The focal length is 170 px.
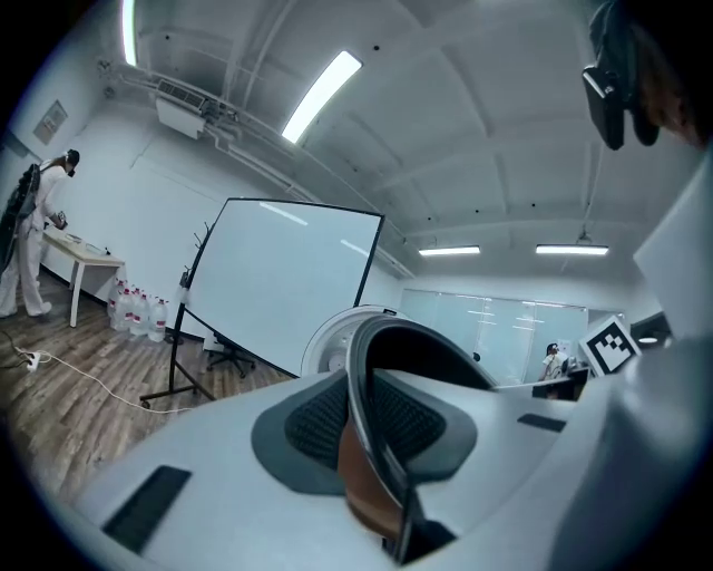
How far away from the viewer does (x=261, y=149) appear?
206.6 cm

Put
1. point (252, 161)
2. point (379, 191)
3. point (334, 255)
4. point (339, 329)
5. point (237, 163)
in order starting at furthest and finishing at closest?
1. point (379, 191)
2. point (237, 163)
3. point (252, 161)
4. point (334, 255)
5. point (339, 329)

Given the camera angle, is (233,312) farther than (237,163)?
No

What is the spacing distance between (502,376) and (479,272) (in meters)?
2.291

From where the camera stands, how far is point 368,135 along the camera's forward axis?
205.7cm

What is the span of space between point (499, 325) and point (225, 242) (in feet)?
14.161

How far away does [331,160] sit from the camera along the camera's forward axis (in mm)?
2689

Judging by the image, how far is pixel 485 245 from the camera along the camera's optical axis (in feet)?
11.163

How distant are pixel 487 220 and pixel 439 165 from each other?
146.9 cm

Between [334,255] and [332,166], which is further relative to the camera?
[332,166]

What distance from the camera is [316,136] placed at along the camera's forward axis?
2217mm

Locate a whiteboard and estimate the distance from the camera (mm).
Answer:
[279, 290], 788 mm

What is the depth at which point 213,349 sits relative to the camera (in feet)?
5.864

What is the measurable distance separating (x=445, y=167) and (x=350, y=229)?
260.9cm

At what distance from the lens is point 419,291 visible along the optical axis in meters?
4.428

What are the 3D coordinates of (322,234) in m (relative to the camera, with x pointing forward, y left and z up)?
(0.821, 0.174, 0.269)

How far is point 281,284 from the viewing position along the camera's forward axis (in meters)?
0.792

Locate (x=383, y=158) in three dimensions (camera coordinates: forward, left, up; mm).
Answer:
(2426, -457, 2190)
